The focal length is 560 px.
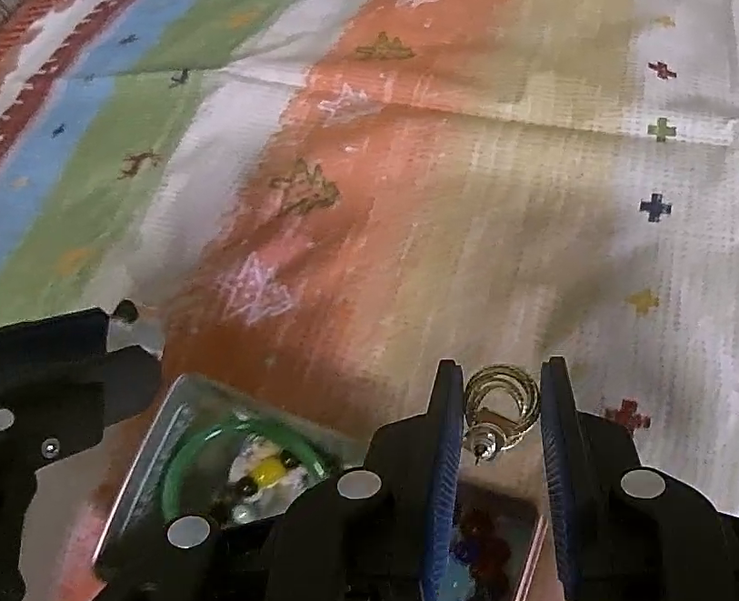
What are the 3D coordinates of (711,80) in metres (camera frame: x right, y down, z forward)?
(0.211, -0.140, 0.285)

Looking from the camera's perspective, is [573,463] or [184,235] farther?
[184,235]

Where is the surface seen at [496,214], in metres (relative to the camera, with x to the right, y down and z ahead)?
(0.065, -0.045, 0.281)

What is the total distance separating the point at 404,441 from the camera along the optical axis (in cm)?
9.5

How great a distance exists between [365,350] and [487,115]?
0.157 meters

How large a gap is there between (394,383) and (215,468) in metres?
0.090

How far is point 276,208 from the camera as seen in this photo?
31.4 centimetres

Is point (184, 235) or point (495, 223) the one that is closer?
point (495, 223)

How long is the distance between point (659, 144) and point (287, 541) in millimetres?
288

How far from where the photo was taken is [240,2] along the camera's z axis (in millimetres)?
436

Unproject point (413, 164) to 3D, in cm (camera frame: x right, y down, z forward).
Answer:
(2.3, -7.6, 30.9)

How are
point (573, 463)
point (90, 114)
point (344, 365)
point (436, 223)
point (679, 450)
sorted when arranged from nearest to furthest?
point (573, 463) < point (679, 450) < point (344, 365) < point (436, 223) < point (90, 114)

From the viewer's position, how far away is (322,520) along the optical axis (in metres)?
0.077

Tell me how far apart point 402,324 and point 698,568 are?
21.2 centimetres

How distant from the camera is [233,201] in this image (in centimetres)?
32.2

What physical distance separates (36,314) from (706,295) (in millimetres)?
388

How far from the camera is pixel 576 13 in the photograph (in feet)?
1.118

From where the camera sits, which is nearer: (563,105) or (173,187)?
(563,105)

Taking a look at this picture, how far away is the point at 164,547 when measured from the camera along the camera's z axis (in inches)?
2.89

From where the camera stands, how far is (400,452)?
93mm

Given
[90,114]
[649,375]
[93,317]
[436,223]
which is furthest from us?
[90,114]

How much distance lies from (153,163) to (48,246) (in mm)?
97

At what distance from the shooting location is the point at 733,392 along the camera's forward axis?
0.205 metres
